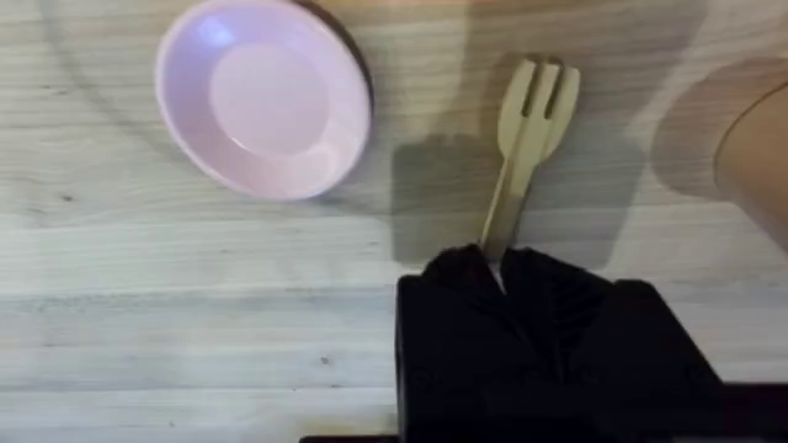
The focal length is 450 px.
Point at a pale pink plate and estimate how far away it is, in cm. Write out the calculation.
Location: (264, 92)
Opposite edges: (158, 100), (369, 100)
Size in pixels = 369 − 158 = 211 px
Physical size ≈ 7.9 cm
Distance from the camera = focal length × physical size / size in pixels = 450 × 7.9 / 211 = 16.8 cm
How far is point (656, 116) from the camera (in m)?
0.177
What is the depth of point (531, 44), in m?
0.162
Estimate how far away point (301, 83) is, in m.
0.169
